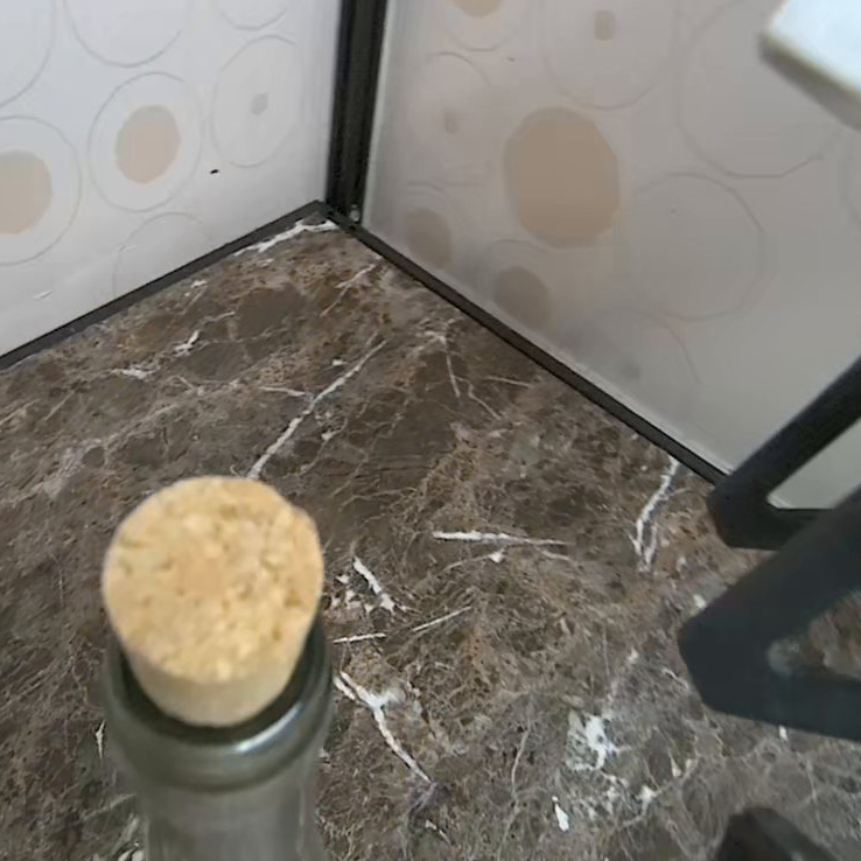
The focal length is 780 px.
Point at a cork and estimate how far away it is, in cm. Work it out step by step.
Position in the image: (211, 608)
Endpoints: (105, 557), (307, 634)
Apparent span = sqrt((307 - 105)^2 + (634 - 557)^2) = 216 px
True span ≈ 2.2 cm
Distance from the camera = focal length * true span / apparent span = 780 * 2.2 / 216 = 7.9 cm
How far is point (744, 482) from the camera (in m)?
0.214
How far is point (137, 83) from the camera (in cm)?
57.4
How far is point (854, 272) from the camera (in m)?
0.490
